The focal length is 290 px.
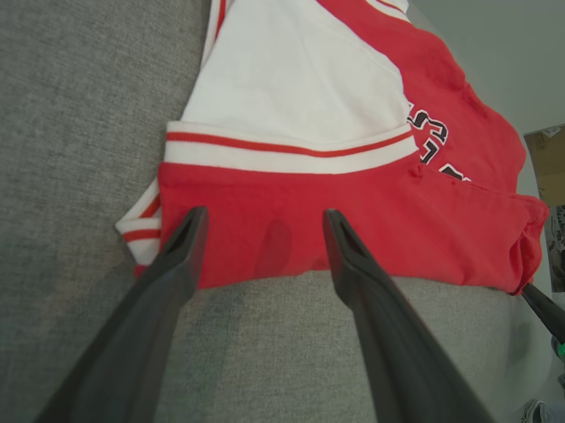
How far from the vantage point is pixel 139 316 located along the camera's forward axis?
0.065 metres

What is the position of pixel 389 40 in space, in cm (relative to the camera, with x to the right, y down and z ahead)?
(7.2, -11.5, 19.4)

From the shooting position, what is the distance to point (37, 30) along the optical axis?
0.262 ft

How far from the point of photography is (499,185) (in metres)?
0.303

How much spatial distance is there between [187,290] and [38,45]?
9.0 centimetres

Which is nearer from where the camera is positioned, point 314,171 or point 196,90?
point 196,90

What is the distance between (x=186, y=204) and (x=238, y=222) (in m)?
0.023

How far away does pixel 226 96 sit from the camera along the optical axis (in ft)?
0.385

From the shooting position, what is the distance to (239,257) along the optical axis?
0.117 meters

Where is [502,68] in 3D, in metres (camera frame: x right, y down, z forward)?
(0.524, -0.342, 0.701)

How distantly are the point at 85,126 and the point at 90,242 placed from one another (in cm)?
3.8

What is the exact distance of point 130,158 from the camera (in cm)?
9.5

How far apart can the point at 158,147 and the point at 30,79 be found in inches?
1.70

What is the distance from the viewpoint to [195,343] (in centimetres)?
10.6

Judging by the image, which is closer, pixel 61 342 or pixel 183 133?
pixel 61 342

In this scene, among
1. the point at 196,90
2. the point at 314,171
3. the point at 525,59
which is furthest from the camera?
the point at 525,59

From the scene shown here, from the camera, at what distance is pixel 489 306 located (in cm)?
27.9

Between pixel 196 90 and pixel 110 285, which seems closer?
pixel 110 285

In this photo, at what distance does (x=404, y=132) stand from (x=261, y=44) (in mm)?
100

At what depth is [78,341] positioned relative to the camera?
8.4cm

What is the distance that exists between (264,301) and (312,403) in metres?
0.061

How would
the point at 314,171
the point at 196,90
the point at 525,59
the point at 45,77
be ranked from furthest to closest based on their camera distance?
the point at 525,59 > the point at 314,171 > the point at 196,90 > the point at 45,77

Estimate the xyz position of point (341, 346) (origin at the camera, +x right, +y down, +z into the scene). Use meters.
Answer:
(0.031, 0.072, 0.158)
